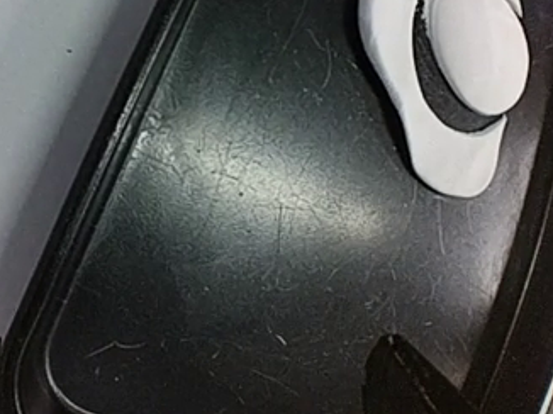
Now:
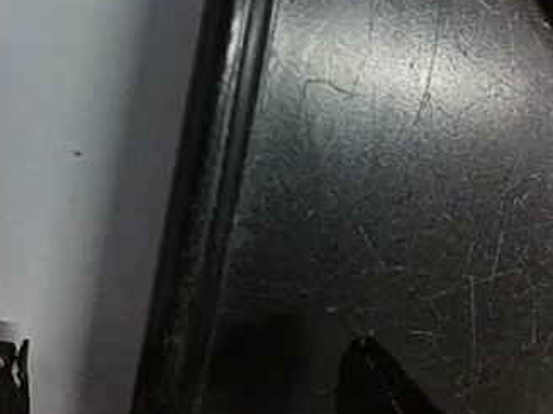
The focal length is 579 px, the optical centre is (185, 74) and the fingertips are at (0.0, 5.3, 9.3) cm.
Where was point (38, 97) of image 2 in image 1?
[56, 14]
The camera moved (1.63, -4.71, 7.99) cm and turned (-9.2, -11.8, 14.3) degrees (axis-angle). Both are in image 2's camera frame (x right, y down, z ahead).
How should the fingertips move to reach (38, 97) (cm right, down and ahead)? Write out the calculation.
Same point in image 1: (56, 14)
Lens distortion: small
Corrected for the turn = (56, 14) rotated by (9.2, 11.8, -14.3) degrees = (152, -59)
Disparity in y = -59 - 97 = -156 px
Pixels from centre = -59 - 74 = -133 px
Depth = (focal length * move down - pixels from centre * move ahead) / disparity = (579 * (-4.71) - (-133) * 7.99) / (-156) = (-2727.09 - (-1062.67)) / (-156) = -1664.42 / (-156) = 10.7 cm
Right of the camera = (x - centre x) * depth / focal length = (38 - 185) * 10.7 / 579 = -2.7 cm
Down from the camera = (y - centre y) * depth / focal length = (97 - 74) * 10.7 / 579 = 0.4 cm
From the fingertips = (right, down, depth) - fingertips = (-2.7, 0.4, 10.7) - (0.0, 5.3, 9.3) = (-2.7, -4.9, 1.4) cm
Between the fingers? no
